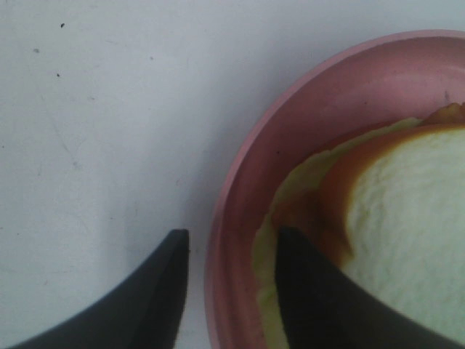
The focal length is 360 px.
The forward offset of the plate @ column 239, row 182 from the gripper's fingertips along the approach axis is 41 millimetres.
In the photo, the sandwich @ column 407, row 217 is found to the right of the gripper.
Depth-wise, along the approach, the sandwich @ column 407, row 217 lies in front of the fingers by 17 millimetres.
